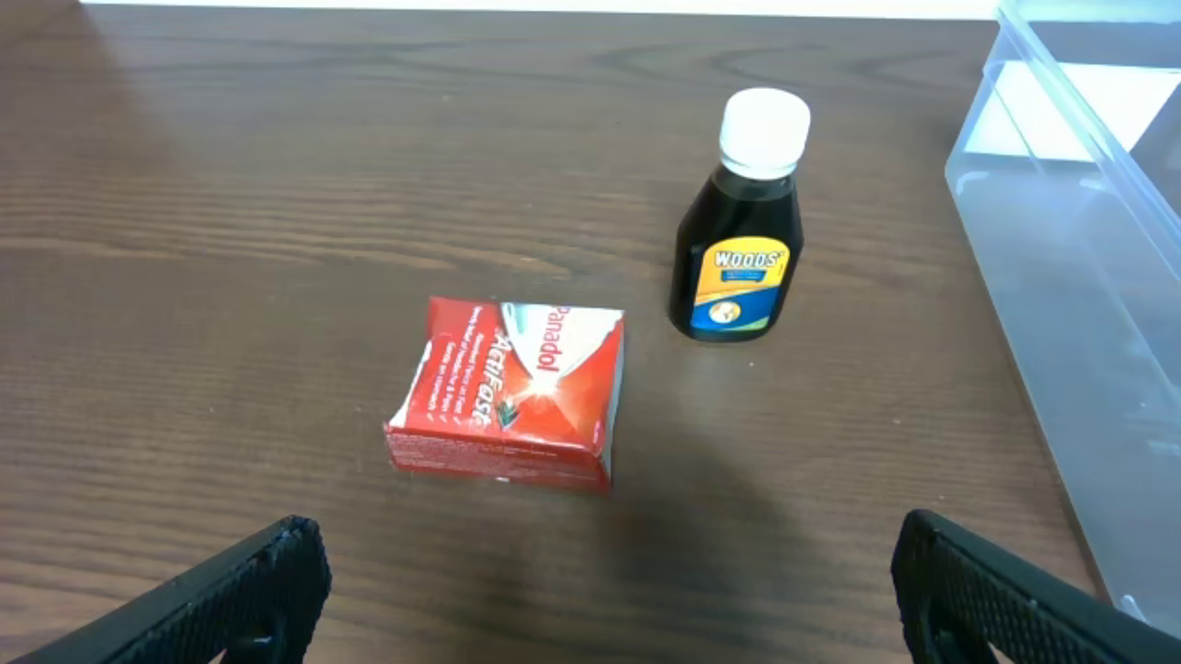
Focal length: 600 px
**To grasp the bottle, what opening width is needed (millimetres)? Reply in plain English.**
43 mm

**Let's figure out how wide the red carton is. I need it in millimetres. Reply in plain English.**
Around 78 mm, I'd say.

